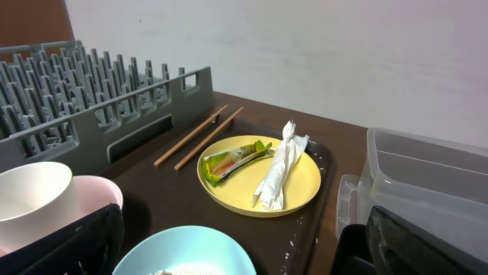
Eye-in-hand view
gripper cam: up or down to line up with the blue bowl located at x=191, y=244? down
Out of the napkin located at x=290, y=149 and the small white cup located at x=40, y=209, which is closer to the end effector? the small white cup
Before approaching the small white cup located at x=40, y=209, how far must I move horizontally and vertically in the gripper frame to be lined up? left 16 centimetres, down 6 centimetres
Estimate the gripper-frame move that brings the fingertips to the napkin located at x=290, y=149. right 8 centimetres, down 12 centimetres, forward 29 centimetres
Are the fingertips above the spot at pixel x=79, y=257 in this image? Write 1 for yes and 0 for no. 1
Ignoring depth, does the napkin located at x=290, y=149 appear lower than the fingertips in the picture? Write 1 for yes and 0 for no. 0
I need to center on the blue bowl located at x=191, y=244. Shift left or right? left
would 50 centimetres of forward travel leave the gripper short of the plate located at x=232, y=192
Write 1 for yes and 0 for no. 0
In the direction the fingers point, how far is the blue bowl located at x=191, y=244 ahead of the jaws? 10 centimetres
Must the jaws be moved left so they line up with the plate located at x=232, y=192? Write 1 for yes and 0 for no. 1
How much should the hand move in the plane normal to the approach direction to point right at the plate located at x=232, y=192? left 1 centimetre, down 14 centimetres
